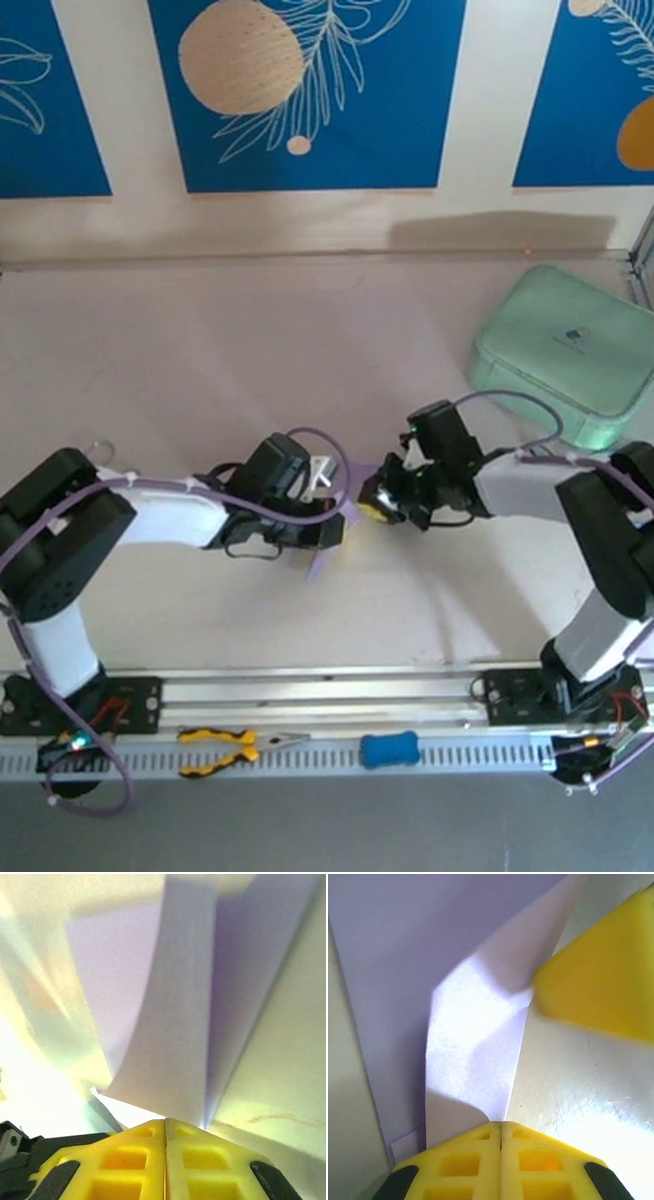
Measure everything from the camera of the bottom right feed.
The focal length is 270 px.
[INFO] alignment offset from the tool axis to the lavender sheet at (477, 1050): Left 0.8 centimeters / up 3.0 centimeters.
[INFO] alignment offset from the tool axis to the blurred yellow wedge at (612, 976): Right 2.4 centimeters / up 5.9 centimeters.
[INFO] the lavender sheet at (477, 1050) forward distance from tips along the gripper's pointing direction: 0.7 centimeters.
